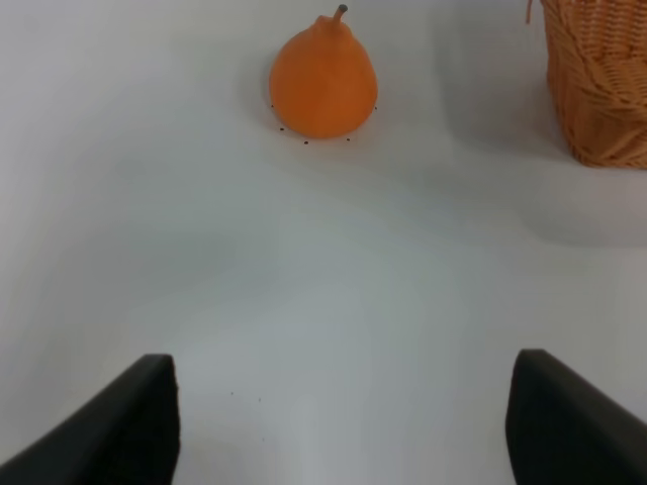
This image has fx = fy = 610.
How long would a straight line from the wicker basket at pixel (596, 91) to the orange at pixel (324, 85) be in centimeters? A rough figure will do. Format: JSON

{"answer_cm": 18}

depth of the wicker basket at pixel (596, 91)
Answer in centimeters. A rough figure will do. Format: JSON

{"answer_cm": 37}

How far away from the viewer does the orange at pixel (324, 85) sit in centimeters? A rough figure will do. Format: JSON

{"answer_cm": 44}

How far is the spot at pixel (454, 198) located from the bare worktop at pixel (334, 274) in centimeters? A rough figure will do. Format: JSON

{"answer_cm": 11}

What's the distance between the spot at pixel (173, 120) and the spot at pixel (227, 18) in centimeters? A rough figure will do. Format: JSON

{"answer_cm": 13}

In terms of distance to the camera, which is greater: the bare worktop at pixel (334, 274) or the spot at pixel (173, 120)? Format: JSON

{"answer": "spot at pixel (173, 120)"}

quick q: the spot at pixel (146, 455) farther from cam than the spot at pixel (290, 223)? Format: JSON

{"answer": false}

